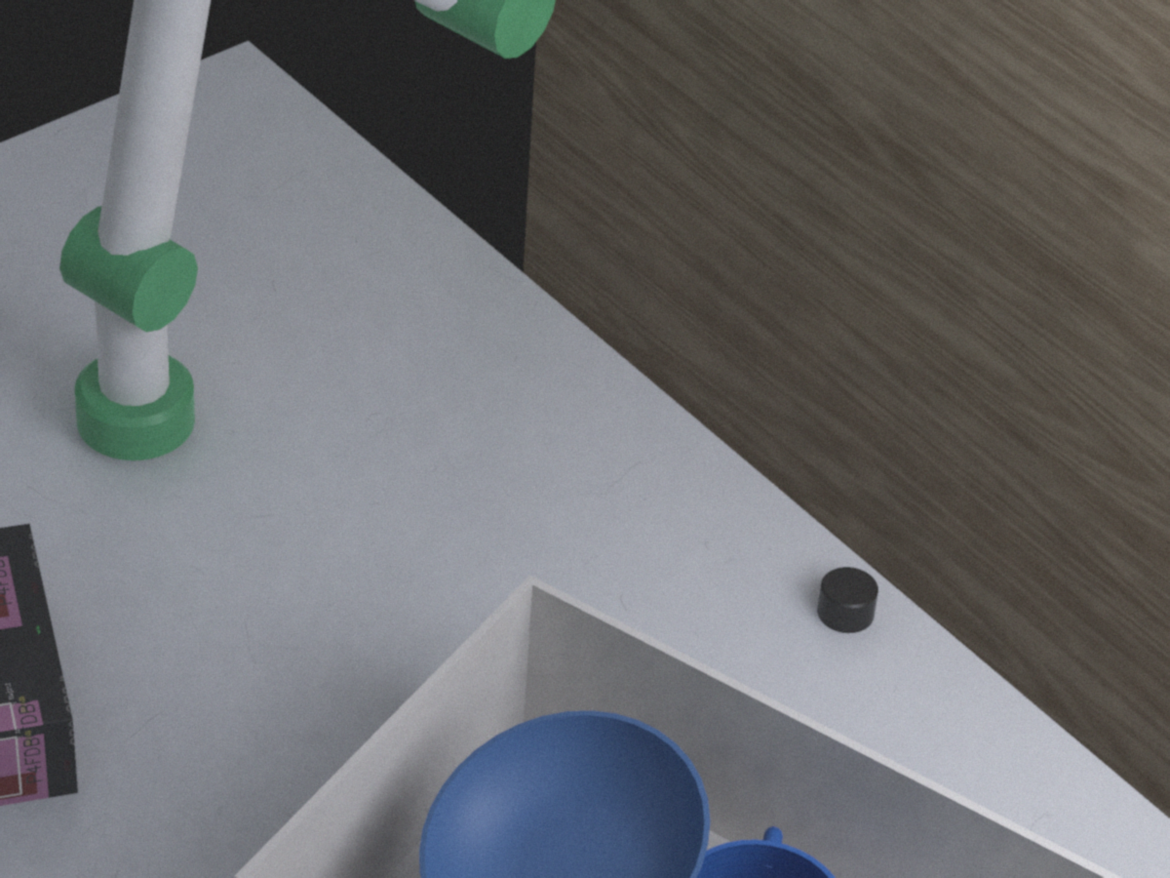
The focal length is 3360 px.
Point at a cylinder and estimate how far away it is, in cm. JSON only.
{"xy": [847, 600], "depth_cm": 195.4}
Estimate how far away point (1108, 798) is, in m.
1.884
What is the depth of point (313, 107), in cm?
231.0
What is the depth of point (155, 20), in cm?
187.6
